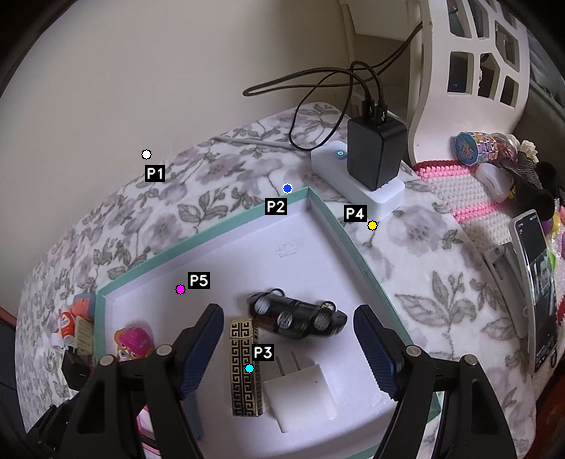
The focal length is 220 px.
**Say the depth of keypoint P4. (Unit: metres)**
Seen from the camera, keypoint P4 lies at a depth of 0.210m.

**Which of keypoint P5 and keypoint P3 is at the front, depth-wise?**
Comparing how far keypoint P5 and keypoint P3 are from the camera, the nearer is keypoint P3.

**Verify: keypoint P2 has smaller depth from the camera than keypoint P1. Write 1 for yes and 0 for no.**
1

